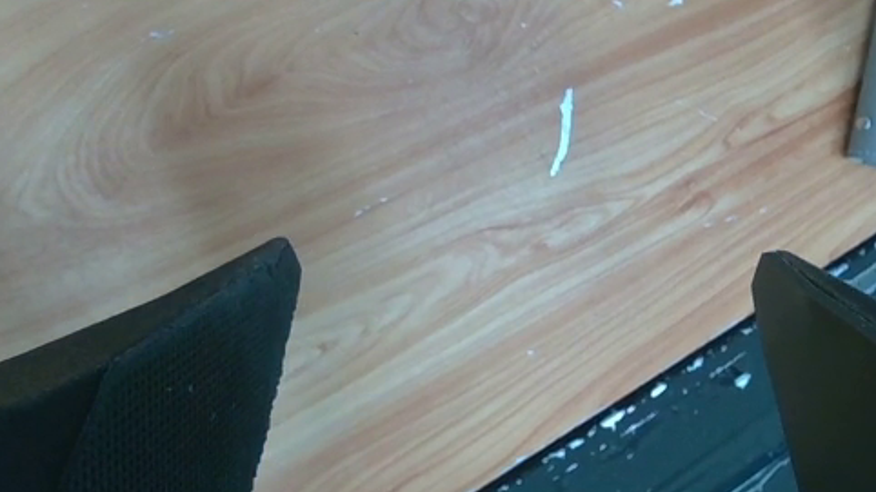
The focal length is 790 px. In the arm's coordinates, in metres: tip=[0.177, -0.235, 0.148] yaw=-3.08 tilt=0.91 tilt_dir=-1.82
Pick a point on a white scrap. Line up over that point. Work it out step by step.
White scrap: at (566, 106)
Going straight down, the gripper lands at: (385, 211)
Offset right in the image ≈ 0.069 m
Offset up in the image ≈ 0.040 m
Image right, in the arm's axes = (cos(yaw), sin(yaw)) = (cos(-3.08), sin(-3.08)) = (-0.998, -0.062)
Image up, in the arm's axes = (-sin(yaw), cos(yaw)) = (0.062, -0.998)
Move = offset right * image right + offset up * image up = 0.069 * (-0.998, -0.062) + 0.040 * (0.062, -0.998) = (-0.066, -0.044) m
Target = tip + move = (0.177, -0.235) + (-0.066, -0.044) = (0.111, -0.279) m
Distance to move = sqrt((-0.066)^2 + (-0.044)^2) = 0.079 m
Lined up to begin with (within 0.02 m)? 0.079 >= 0.02, so no
